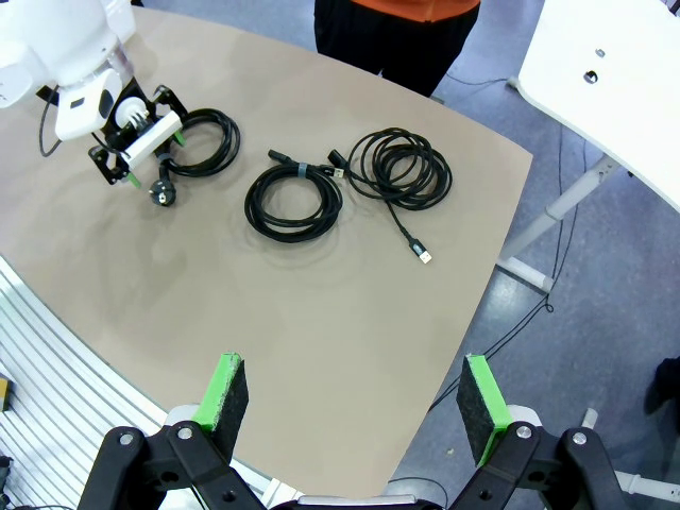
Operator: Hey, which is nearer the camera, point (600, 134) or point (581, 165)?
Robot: Point (600, 134) is nearer.
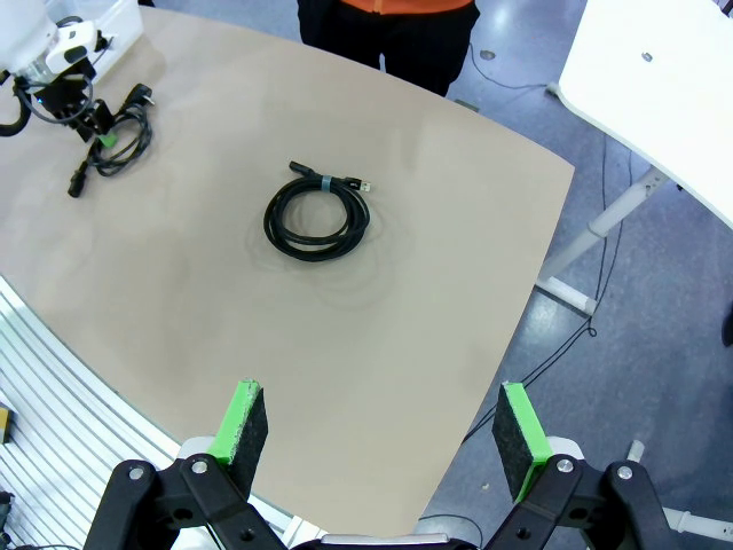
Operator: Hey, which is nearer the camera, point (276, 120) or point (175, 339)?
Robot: Point (175, 339) is nearer.
